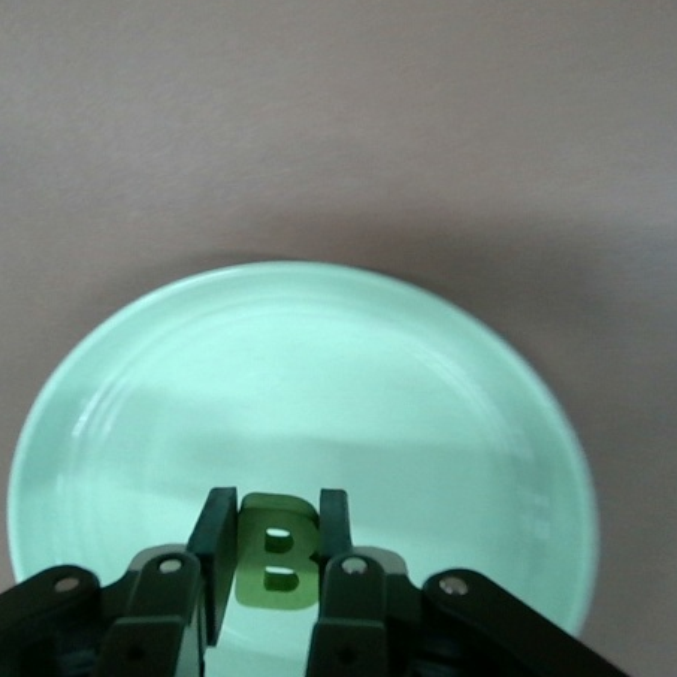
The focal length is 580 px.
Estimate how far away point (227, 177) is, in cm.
19.8
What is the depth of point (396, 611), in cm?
10.9
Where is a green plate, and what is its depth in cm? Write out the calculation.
Pixel: (299, 378)
Edges: (32, 408), (585, 461)
Apparent size = sqrt((585 - 32)^2 + (461 - 408)^2) = 556 px
Real size: about 18.0 cm
Depth = focal length * real size / apparent size = 580 * 18.0 / 556 = 18.8 cm
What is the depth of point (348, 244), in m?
0.201
